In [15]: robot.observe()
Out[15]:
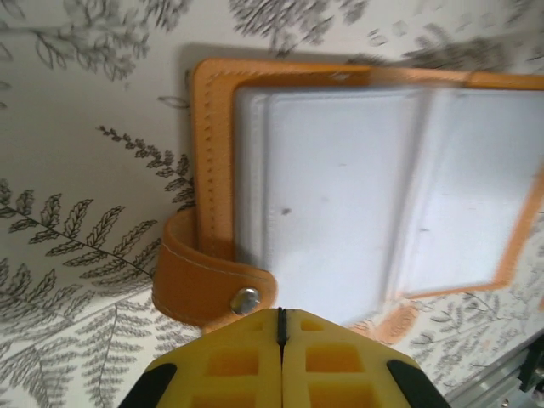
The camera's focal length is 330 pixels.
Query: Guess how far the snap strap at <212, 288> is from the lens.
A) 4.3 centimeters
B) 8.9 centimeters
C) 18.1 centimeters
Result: B
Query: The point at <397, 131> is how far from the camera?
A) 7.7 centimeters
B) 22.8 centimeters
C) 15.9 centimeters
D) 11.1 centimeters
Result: D
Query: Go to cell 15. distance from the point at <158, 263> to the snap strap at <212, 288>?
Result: 1.7 centimeters.
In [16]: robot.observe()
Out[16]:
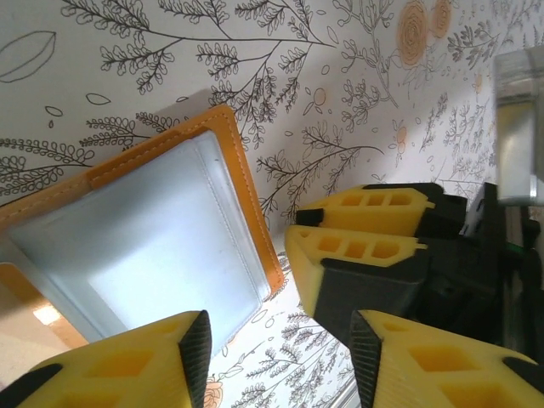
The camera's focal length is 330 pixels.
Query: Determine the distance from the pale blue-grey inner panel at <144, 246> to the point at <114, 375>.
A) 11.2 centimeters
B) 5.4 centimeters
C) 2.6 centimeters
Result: B
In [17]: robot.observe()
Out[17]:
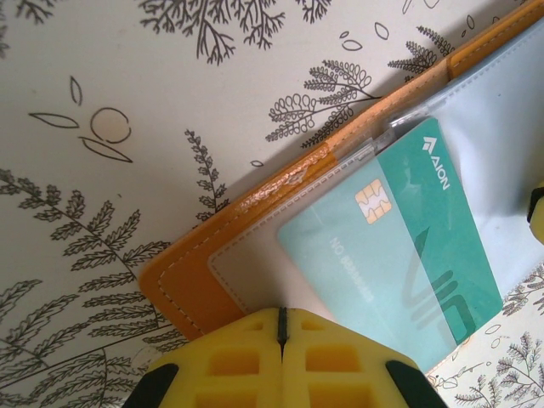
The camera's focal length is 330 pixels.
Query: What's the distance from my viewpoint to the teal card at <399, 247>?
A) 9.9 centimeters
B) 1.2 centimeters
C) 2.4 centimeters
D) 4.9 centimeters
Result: A
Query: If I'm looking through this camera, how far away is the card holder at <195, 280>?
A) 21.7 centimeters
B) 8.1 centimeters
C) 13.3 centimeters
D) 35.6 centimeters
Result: B
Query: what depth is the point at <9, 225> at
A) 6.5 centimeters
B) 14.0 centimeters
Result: A
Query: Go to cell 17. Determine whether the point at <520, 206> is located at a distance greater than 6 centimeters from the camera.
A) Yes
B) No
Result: A
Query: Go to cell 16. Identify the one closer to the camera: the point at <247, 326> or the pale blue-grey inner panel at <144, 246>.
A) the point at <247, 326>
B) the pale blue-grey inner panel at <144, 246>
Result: B
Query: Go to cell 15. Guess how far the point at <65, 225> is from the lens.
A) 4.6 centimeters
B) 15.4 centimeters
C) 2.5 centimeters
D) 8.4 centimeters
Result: D
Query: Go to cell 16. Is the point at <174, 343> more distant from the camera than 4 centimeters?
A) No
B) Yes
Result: B
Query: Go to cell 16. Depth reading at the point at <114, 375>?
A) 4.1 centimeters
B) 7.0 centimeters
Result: B
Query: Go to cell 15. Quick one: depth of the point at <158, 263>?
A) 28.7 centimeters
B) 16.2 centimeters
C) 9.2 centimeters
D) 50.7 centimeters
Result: C
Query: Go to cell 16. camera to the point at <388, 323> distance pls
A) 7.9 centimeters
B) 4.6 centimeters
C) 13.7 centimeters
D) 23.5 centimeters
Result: A
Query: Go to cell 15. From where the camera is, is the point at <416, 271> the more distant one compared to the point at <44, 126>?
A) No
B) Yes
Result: B
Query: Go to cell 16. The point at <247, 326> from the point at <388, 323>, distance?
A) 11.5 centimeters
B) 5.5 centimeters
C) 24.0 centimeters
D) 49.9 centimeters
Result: A
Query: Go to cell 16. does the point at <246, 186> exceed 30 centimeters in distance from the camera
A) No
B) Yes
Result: A
